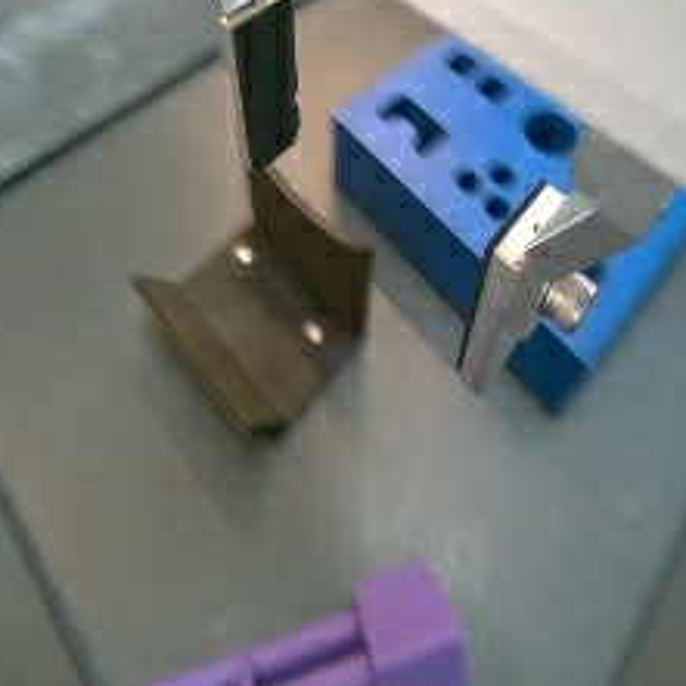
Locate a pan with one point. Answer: I can't tell, because I don't see any pan.
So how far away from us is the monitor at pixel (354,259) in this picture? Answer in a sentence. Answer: I can't find the monitor in this picture.
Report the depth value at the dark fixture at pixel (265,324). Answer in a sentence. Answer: The range from the camera to the dark fixture at pixel (265,324) is 0.340 m.
